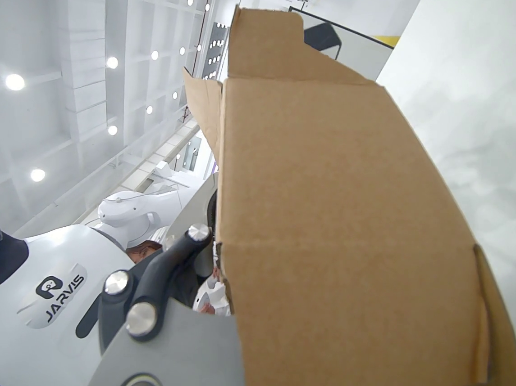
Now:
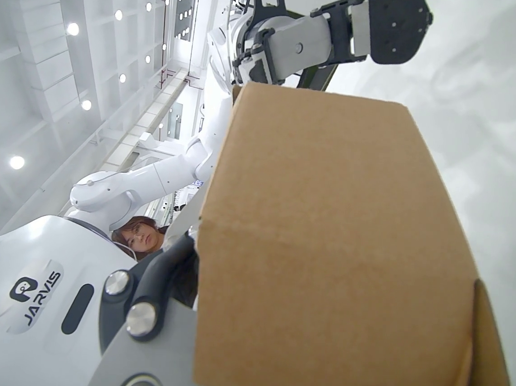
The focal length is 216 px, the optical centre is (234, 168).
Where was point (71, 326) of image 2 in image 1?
[85, 330]
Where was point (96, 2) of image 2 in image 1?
[137, 42]
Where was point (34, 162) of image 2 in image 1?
[54, 177]
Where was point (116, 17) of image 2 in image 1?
[152, 57]
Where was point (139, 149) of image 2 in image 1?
[154, 176]
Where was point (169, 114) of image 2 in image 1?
[187, 147]
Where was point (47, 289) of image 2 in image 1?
[70, 291]
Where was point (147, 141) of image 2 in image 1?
[163, 169]
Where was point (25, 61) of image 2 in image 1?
[65, 85]
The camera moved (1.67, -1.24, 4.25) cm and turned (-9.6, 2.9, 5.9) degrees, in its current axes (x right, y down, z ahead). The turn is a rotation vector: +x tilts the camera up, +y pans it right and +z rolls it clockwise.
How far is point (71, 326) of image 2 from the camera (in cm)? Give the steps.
In image 1: (85, 330)
Lens distortion: too large to triangulate
Depth ~ 28.3 cm
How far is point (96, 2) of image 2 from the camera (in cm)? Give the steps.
In image 1: (137, 42)
Lens distortion: too large to triangulate
Depth ~ 410.5 cm
